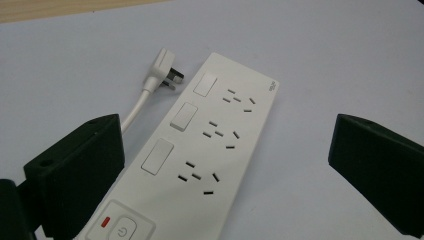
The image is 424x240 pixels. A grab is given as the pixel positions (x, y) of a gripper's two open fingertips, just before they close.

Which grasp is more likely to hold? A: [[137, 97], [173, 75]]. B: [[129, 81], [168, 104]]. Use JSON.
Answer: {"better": "B", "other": "finger_hits_object"}

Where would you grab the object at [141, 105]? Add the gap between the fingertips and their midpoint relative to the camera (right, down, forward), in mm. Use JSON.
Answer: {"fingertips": [[130, 86], [163, 103]], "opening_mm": 41, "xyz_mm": [-66, -25, 223]}

